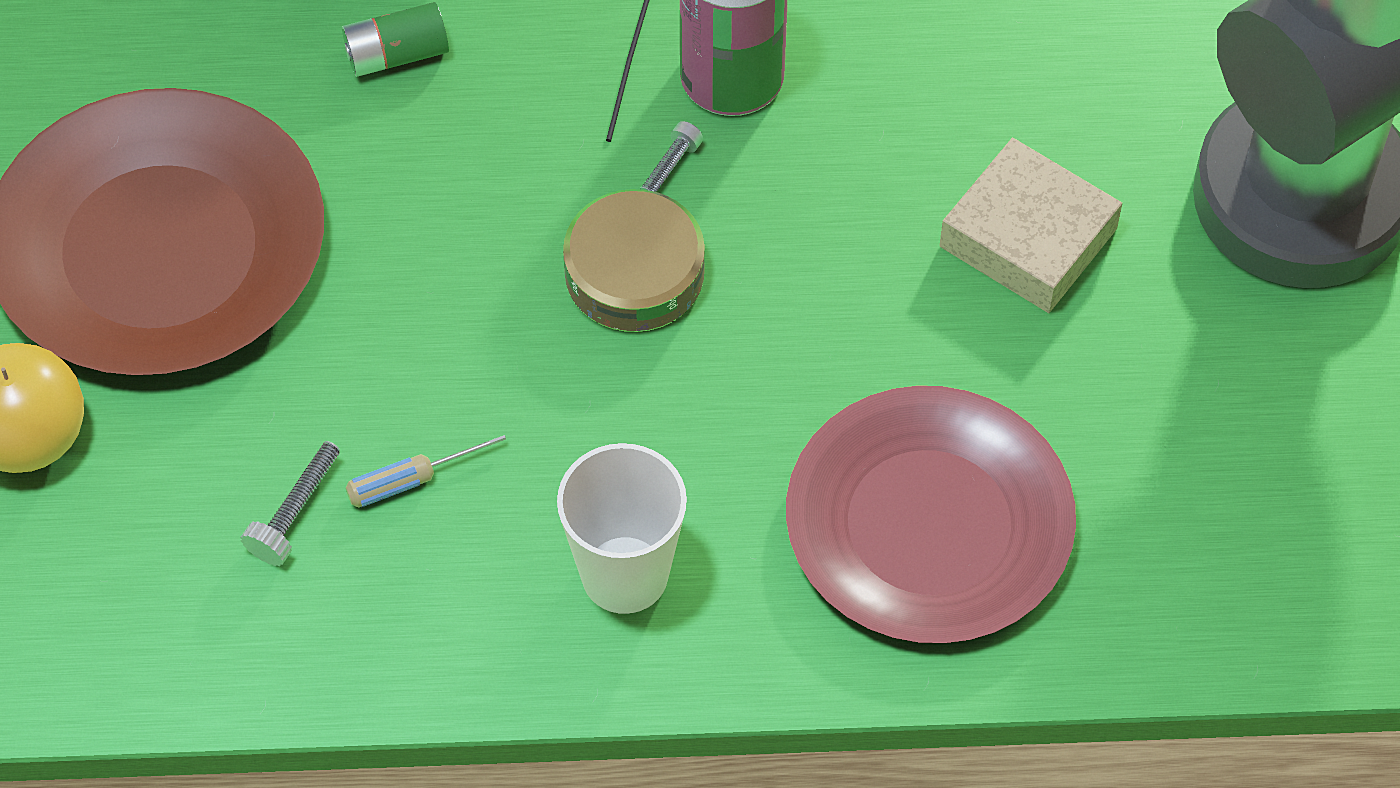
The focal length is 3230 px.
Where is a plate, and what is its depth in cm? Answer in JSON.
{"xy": [930, 514], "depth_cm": 188.7}
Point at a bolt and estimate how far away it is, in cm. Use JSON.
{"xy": [680, 145], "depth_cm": 200.3}
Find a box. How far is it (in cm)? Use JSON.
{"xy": [1030, 224], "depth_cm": 195.5}
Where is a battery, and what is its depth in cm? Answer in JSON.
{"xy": [395, 39], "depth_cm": 202.3}
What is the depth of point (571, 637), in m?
1.85
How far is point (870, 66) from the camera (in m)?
2.05
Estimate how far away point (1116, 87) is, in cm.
204.2
